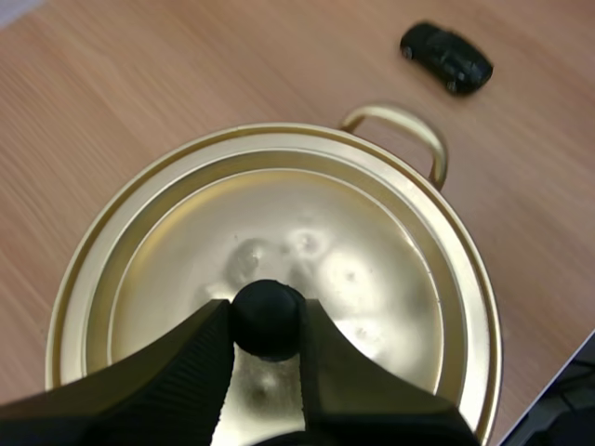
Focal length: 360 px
[request] If the gripper traveled in a straight line from the camera to each object, which trip would be shorter, the black car at (442, 51) or the lid at (304, 206)?
[reply] The lid
[request] To blur out the black car at (442, 51) for privacy, which half of the image should I blur, right or left?
[reply] Right
[request] Asked to hand over the left-hand one of the two as seen in the picture, which would you give, the black car at (442, 51) or the lid at (304, 206)?
[reply] The lid
[request] To bring the camera into contact with one of the black car at (442, 51) or the lid at (304, 206), which needs more travel?
[reply] The black car
